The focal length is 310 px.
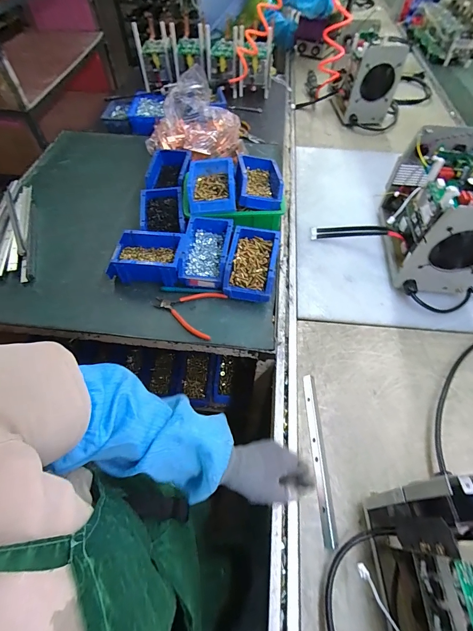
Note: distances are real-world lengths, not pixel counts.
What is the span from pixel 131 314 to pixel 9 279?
0.979ft

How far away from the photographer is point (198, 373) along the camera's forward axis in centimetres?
96.8

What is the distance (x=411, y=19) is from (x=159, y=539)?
2.402 metres

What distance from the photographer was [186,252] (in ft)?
2.256

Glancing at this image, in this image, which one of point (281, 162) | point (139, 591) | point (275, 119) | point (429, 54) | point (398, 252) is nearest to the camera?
point (139, 591)

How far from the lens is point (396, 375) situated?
0.593m

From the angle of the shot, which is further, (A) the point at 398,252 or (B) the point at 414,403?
(A) the point at 398,252

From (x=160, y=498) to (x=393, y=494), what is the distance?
0.304 metres

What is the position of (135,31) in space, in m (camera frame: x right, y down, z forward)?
(-0.376, -1.062, 1.112)

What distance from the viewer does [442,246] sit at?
566 mm

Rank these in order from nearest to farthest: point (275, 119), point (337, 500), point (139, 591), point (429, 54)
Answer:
1. point (139, 591)
2. point (337, 500)
3. point (275, 119)
4. point (429, 54)

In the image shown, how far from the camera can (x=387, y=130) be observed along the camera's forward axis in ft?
3.573

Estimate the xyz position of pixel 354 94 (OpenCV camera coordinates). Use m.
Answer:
(0.407, -0.757, 1.015)

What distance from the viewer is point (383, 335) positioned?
2.104ft

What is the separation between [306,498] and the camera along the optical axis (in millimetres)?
483

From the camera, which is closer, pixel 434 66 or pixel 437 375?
pixel 437 375

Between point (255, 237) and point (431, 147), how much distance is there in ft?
1.441

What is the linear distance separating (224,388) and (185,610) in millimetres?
598

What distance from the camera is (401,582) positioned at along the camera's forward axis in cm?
41.6

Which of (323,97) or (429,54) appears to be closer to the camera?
(323,97)

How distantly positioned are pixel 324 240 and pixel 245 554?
0.820 metres

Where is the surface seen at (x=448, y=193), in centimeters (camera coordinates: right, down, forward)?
(38.7, -22.3, 54.4)

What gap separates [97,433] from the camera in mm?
325
